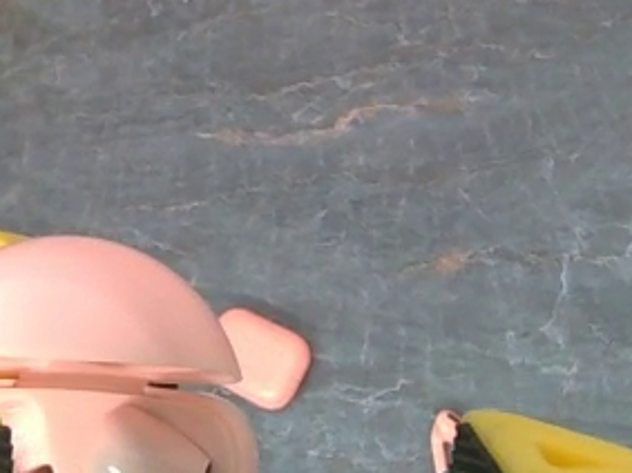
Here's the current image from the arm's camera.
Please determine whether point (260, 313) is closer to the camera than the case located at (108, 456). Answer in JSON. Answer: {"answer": false}
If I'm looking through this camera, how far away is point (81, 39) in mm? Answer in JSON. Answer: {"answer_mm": 631}
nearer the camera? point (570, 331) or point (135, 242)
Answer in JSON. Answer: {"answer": "point (570, 331)"}
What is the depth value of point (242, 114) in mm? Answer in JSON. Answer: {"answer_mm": 575}
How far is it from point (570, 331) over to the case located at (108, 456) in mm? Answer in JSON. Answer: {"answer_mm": 399}
